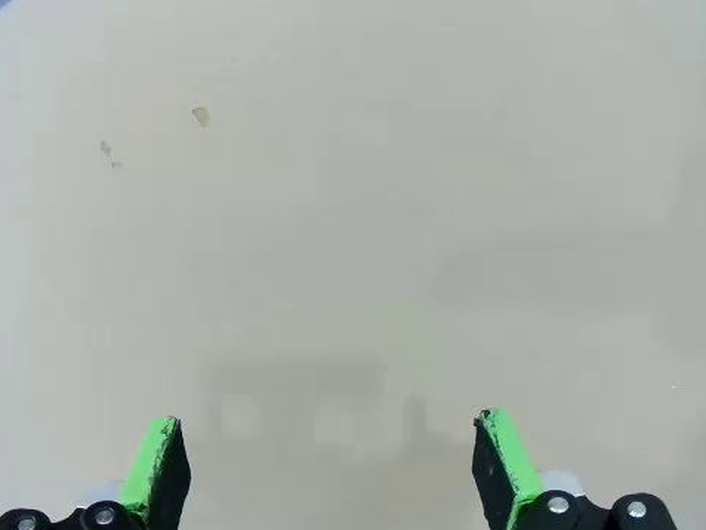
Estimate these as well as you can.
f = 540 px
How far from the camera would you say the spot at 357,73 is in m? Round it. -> 0.26 m.
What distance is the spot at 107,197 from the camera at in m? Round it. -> 0.25 m.
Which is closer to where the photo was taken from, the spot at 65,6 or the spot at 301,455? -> The spot at 301,455.
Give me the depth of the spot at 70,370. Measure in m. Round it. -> 0.24 m.
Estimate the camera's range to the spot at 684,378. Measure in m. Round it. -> 0.24 m.
